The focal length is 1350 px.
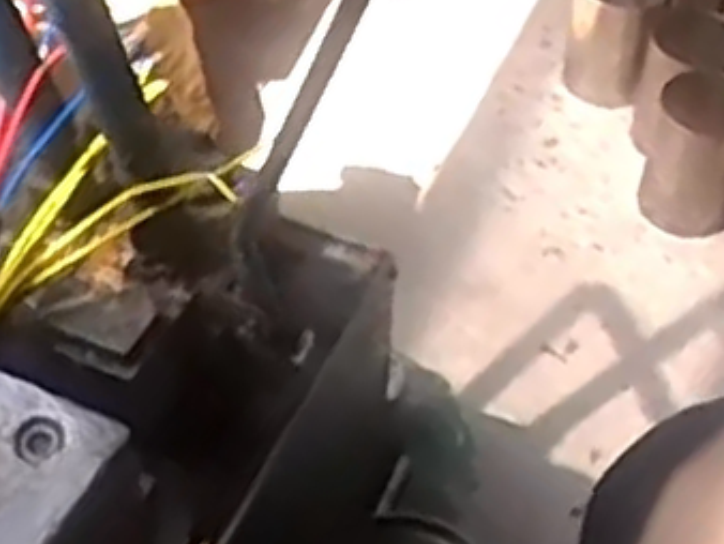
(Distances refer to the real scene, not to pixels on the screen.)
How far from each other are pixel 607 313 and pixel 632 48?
31.5cm

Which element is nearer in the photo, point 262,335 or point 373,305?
point 262,335

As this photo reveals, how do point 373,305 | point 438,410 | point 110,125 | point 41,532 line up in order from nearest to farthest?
point 41,532 → point 110,125 → point 373,305 → point 438,410

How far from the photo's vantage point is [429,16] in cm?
155.6

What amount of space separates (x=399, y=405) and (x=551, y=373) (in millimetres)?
157

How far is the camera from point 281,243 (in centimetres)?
87.6

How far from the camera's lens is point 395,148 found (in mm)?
1491

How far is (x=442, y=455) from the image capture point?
1.07 meters

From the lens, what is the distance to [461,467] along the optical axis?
1066 mm

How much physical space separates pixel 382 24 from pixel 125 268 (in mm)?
840

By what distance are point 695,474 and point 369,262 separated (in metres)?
0.41

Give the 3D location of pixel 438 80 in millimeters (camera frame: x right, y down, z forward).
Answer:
(87, -220, 1536)

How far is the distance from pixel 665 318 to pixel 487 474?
0.795ft

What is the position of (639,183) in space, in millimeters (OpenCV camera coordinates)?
(270, -86, 1290)

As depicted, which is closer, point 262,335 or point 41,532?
point 41,532

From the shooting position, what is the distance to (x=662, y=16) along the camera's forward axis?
124.3cm

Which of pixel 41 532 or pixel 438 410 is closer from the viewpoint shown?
pixel 41 532

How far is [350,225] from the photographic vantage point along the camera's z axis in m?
1.24

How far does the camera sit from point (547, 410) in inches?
44.24

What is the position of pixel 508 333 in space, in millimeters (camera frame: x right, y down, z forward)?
(130, 54, 1189)

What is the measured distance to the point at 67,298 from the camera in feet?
2.38

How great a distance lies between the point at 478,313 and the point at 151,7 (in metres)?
0.40

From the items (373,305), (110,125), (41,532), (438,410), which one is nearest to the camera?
(41,532)
